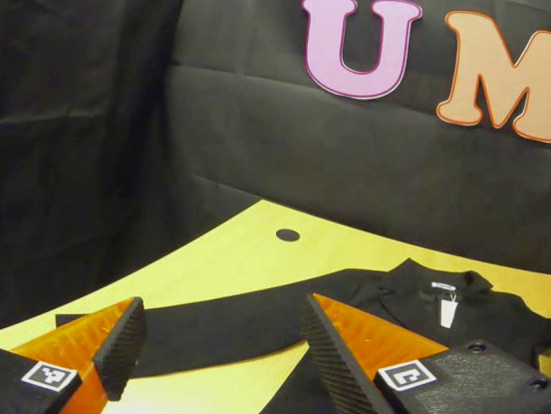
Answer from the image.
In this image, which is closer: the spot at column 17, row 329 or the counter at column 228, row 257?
the spot at column 17, row 329

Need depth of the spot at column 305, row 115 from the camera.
roughly 76.2 centimetres

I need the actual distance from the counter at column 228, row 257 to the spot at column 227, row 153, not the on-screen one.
roughly 44.0 centimetres

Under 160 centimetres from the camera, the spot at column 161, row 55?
yes

